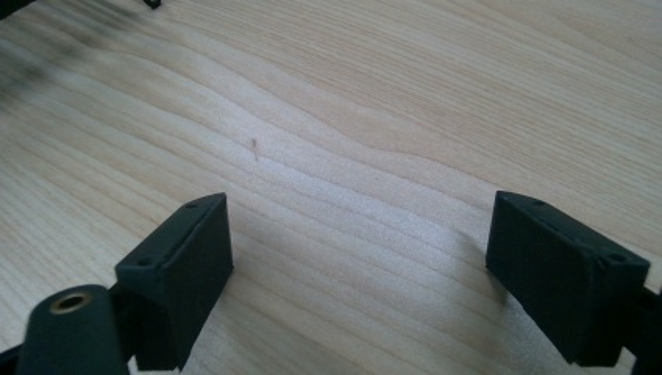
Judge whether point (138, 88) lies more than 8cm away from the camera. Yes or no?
Yes
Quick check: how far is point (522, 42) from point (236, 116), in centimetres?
About 13.0cm
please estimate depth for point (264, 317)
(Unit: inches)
About 3.9in
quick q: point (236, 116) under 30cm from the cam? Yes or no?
Yes
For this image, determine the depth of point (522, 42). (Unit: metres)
About 0.152m
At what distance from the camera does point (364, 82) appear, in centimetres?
About 14.0cm
